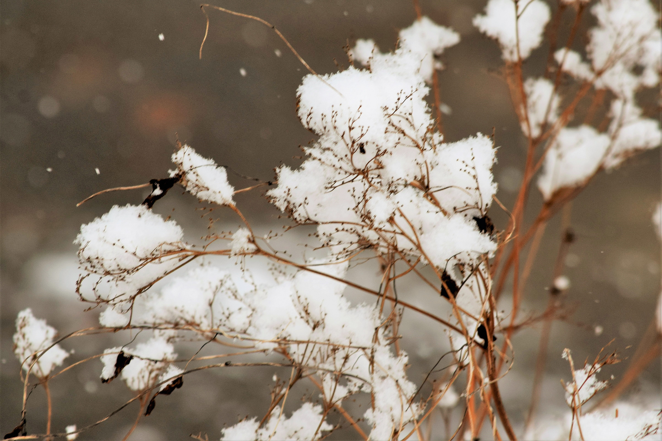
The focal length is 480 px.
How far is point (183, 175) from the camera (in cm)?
21.2
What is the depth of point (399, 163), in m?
0.212
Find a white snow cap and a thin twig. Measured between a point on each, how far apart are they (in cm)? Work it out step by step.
White snow cap: at (389, 159), depth ≈ 21.1 cm
Thin twig: at (112, 190), depth ≈ 21.7 cm
Difference across the image ≈ 12.6 cm
Depth difference = 21.7 - 21.1 = 0.6 cm
Straight-line distance = √(difference across the image² + depth difference²) = √(12.6² + 0.6²) = 12.6 cm
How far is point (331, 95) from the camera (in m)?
0.208
